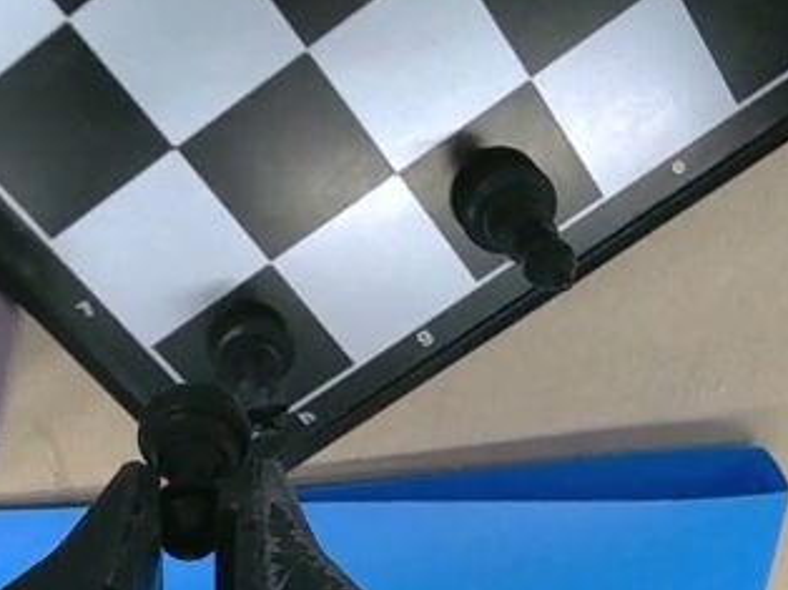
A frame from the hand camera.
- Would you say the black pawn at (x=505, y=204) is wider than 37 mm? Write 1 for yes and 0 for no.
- 0
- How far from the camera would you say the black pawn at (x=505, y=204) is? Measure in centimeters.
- 21.0 cm
